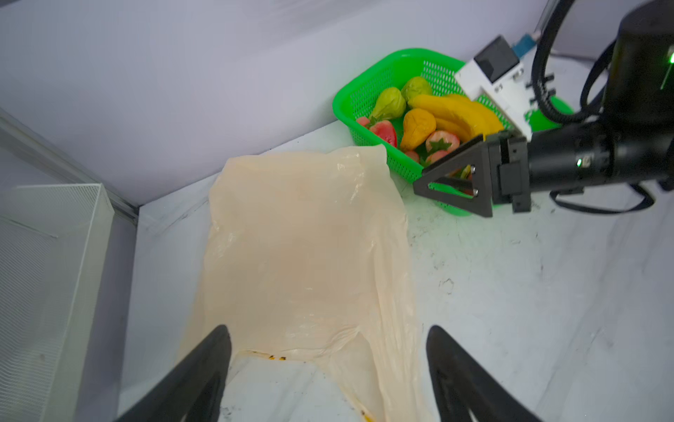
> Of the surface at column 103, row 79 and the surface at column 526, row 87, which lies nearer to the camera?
the surface at column 526, row 87
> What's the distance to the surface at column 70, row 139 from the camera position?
approx. 45.1 centimetres
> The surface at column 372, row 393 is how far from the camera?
approx. 32.3 centimetres
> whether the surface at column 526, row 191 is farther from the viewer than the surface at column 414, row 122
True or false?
false
